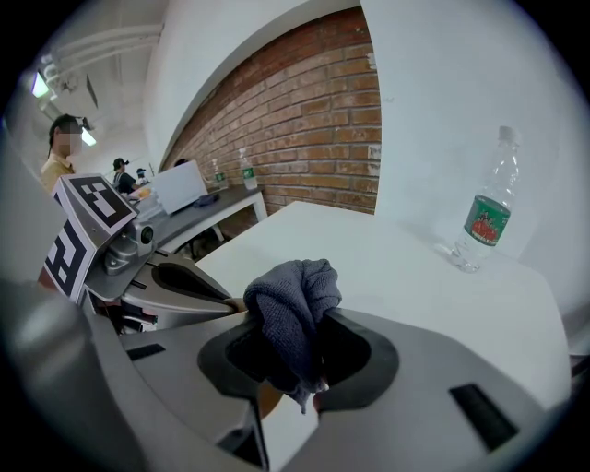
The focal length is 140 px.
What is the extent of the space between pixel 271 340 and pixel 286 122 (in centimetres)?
67.3

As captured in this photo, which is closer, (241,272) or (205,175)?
(241,272)

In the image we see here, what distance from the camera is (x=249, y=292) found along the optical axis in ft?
0.30

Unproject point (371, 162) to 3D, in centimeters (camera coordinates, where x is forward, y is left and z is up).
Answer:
(40.0, -24.1, 25.0)

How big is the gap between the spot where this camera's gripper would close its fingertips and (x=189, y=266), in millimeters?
125

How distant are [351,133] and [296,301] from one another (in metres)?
0.52

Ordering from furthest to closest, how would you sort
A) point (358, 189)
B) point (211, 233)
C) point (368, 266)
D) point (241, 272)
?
point (211, 233)
point (358, 189)
point (241, 272)
point (368, 266)

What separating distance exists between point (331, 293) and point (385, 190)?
28.2cm

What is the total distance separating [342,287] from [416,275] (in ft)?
0.39

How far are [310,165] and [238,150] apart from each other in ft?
1.65

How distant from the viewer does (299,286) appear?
0.10 meters

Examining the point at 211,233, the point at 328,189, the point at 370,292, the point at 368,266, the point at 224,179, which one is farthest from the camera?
the point at 211,233

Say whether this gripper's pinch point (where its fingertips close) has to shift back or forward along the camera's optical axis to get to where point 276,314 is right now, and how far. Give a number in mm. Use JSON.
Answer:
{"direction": "back", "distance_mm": 25}

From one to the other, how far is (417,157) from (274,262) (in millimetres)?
337

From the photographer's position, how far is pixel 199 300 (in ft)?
0.34

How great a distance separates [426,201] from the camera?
0.725ft

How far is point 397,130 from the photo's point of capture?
0.19 metres

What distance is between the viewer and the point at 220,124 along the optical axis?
67.3cm

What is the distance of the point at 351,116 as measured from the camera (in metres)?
0.35

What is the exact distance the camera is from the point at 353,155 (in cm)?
42.0

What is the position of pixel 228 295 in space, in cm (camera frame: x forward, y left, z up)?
(13.5, 7.7, -6.3)

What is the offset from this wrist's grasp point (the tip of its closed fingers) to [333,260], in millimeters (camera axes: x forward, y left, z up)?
(117, -63, 15)

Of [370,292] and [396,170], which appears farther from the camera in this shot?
[396,170]

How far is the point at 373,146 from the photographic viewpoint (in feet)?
1.20

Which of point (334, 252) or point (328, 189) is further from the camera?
point (328, 189)

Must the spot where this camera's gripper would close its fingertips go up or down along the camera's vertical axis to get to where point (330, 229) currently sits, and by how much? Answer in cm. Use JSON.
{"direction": "up", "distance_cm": 7.1}

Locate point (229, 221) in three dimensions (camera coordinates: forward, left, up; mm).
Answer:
(1329, 717, 161)
